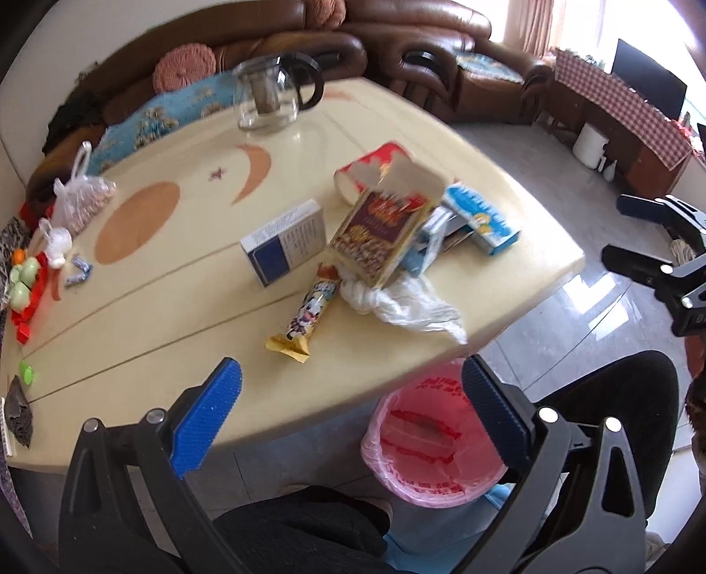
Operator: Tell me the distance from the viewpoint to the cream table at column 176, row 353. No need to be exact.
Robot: 24 cm
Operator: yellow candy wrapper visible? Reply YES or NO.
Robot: YES
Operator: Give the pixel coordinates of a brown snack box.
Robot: column 381, row 233
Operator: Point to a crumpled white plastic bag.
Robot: column 406, row 304
